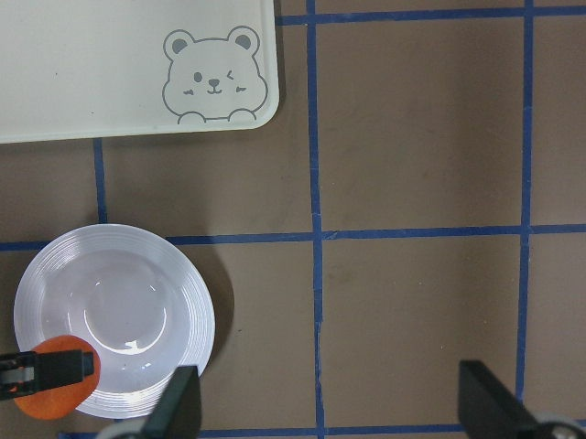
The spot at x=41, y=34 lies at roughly 47 cm from the camera.
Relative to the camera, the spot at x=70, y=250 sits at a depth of 46 cm.
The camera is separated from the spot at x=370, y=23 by 46 cm.
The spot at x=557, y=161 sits 48 cm from the camera.
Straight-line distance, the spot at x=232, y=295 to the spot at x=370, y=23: 34 cm.
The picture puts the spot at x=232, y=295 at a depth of 50 cm.
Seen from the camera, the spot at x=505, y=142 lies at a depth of 48 cm.
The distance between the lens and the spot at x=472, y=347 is 50 cm.
